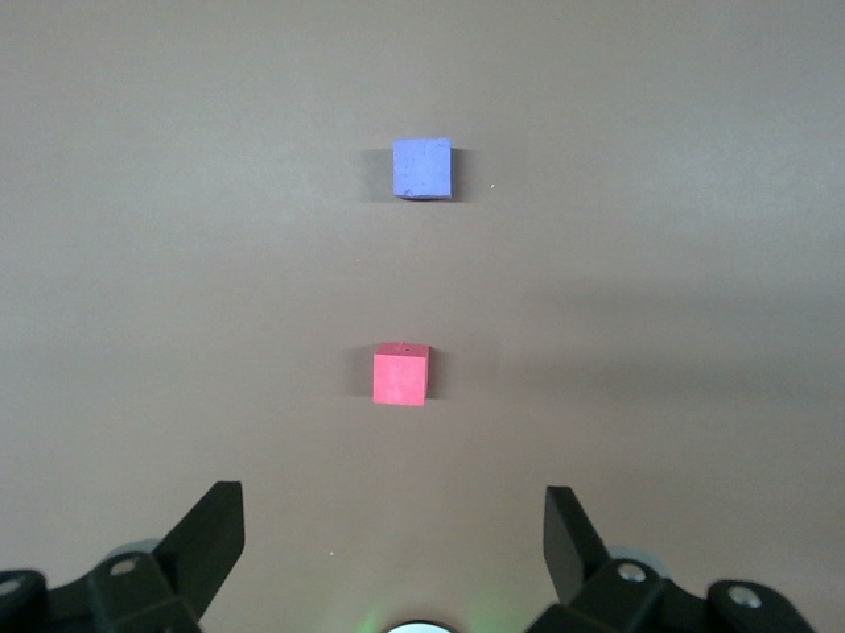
the block at (420, 158) width, estimated:
6 cm
